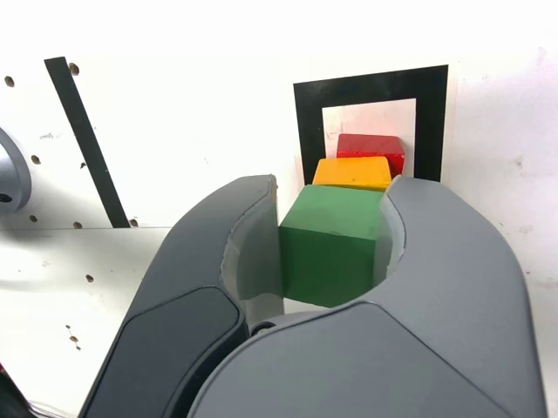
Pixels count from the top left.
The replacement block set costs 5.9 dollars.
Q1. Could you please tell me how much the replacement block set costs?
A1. 5.9 dollars

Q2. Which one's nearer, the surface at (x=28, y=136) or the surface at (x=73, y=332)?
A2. The surface at (x=28, y=136) is closer to the camera.

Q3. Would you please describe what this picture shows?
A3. A grey gripper reaches over a white surface towards green, yellow-orange and red blocks, with a black square outline and a black strip on the surface.

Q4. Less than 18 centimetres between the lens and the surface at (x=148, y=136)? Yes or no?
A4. No.

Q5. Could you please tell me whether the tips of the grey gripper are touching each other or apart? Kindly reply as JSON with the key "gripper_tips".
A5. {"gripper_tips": "apart"}

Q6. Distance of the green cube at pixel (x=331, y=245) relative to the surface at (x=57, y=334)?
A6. Estimated: 45.4 centimetres.

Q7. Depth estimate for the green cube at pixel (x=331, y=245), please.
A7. It's roughly 11.8 centimetres from the lens.

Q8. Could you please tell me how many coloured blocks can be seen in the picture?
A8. There are three coloured blocks in view.

